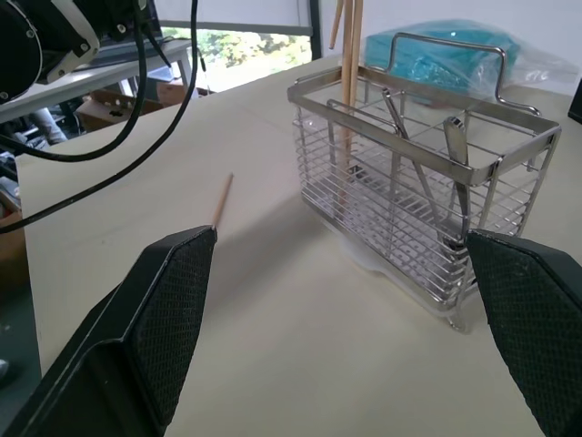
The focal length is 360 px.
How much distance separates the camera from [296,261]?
1.127ft

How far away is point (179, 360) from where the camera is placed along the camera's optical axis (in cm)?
7.3

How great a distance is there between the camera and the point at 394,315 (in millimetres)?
282

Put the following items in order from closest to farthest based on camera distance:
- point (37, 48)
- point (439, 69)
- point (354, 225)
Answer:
point (37, 48)
point (354, 225)
point (439, 69)

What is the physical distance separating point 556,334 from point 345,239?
0.963 feet

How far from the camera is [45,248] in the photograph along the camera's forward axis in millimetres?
407

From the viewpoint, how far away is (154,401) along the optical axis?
0.063 m

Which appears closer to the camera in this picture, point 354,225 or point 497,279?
point 497,279

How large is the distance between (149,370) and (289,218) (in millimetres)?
339

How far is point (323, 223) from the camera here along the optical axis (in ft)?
1.260

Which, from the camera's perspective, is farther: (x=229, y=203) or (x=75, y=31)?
(x=229, y=203)

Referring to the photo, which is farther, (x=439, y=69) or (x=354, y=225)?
(x=439, y=69)

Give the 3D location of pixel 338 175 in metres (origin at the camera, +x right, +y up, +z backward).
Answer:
(0.048, 0.038, -0.327)

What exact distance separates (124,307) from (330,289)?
0.263m

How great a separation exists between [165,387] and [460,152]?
0.187 m

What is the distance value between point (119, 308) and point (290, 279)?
0.271 metres

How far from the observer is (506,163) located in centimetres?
20.1

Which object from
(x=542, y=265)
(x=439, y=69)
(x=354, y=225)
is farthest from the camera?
(x=439, y=69)

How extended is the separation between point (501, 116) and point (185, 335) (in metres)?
0.253

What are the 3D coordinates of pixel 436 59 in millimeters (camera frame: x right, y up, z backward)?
(241, 254, -573)

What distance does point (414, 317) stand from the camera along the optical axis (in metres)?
0.279

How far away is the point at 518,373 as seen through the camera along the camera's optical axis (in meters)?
0.076

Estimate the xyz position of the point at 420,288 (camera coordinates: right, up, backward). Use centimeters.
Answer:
(11.0, -5.8, -29.1)
